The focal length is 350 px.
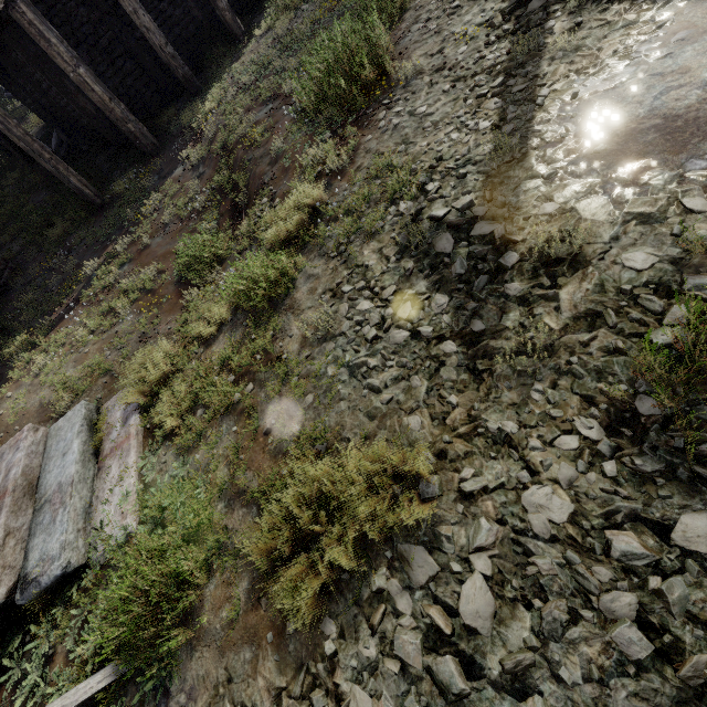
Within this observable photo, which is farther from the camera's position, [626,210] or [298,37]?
[298,37]

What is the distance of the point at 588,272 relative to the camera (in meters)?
2.74

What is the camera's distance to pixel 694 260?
2.43 metres

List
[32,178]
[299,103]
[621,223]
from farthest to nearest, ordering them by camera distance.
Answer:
[32,178]
[299,103]
[621,223]

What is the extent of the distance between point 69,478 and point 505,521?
16.4ft

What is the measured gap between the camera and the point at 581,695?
1.79m

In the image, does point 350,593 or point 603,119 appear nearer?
point 350,593

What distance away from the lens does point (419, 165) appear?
4332 mm

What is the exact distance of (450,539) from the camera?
234cm

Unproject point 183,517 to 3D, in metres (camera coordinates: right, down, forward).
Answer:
(-1.68, 1.62, 3.50)

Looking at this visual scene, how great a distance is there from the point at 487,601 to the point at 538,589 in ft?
0.99

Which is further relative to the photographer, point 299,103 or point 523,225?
point 299,103

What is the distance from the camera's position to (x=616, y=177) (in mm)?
2992

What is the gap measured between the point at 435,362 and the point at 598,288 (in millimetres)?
1318

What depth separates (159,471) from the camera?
13.6 ft

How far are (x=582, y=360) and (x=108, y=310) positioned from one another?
8.65 m

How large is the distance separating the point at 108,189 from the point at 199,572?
12476 millimetres

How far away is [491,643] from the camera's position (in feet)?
6.70

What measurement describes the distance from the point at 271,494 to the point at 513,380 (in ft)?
7.28

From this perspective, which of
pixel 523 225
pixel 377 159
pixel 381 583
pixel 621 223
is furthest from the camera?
pixel 377 159

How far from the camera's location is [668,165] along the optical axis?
282 cm

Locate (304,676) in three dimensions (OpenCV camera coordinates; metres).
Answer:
(-0.33, 2.19, 2.40)

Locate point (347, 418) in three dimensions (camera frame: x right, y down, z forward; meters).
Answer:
(-0.05, 0.58, 3.19)
